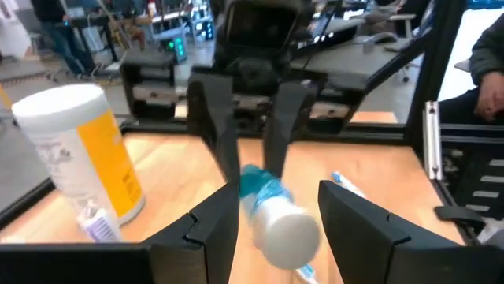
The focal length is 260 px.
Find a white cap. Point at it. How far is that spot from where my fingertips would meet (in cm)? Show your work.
Where the fingertips would meet: at (277, 189), depth ≈ 11.0 cm
White cap: at (286, 228), depth ≈ 9.0 cm
Forward = object depth − fingertip depth = 9.0 − 11.0 = -2.0 cm
Right of the fingertips ≈ 0.1 cm
Down from the fingertips ≈ 1.1 cm
Total distance = √(forward² + right² + down²) = √((-2.0)² + 0.1² + 1.1²) = 2.3 cm
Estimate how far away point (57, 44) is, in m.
3.786
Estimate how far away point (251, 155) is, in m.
0.569
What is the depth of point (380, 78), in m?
0.502
